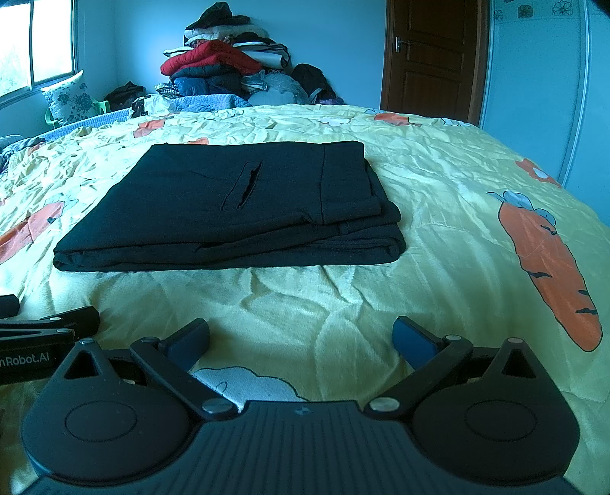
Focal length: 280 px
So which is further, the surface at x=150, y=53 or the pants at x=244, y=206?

The surface at x=150, y=53

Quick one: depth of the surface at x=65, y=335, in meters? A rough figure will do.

0.09 m

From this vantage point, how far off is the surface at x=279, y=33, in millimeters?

1859 mm

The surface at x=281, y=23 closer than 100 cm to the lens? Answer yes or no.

No

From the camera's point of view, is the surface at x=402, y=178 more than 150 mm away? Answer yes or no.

Yes

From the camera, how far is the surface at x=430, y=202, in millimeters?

250 mm

